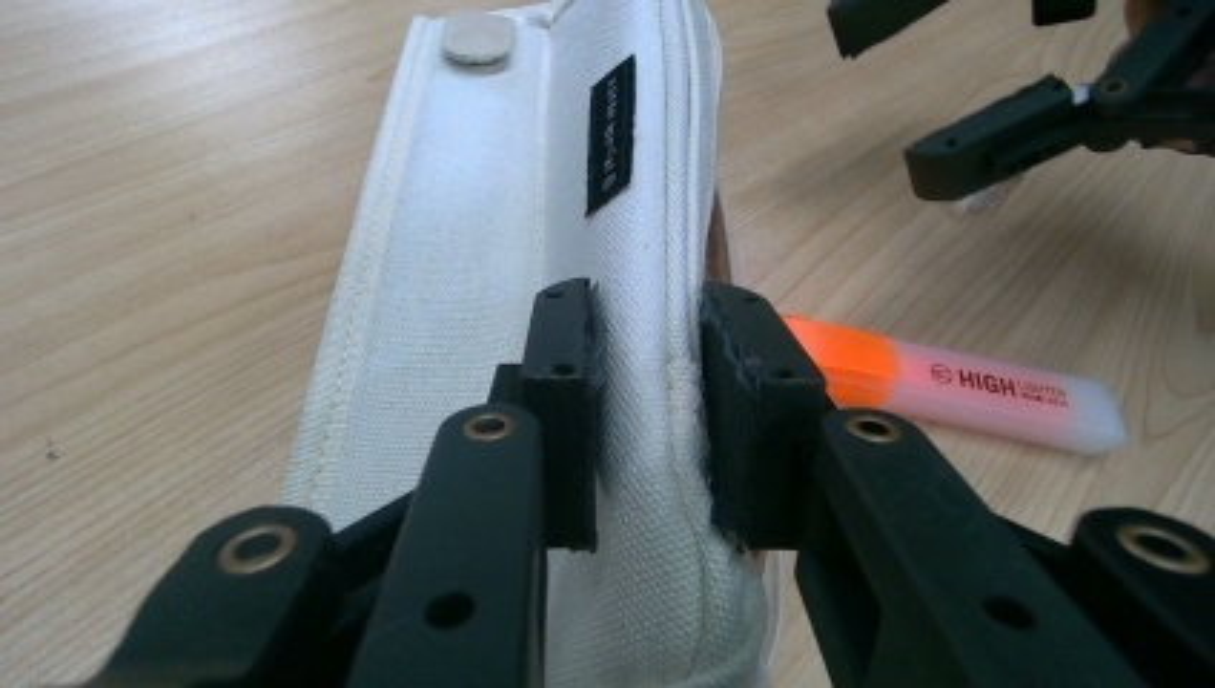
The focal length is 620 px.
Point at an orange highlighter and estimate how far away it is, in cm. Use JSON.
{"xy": [1053, 408], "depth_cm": 19.6}
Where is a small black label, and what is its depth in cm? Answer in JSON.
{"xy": [614, 93], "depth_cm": 15.5}
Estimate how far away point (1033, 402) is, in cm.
19.6
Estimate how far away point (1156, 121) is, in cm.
15.5
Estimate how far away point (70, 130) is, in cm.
20.2
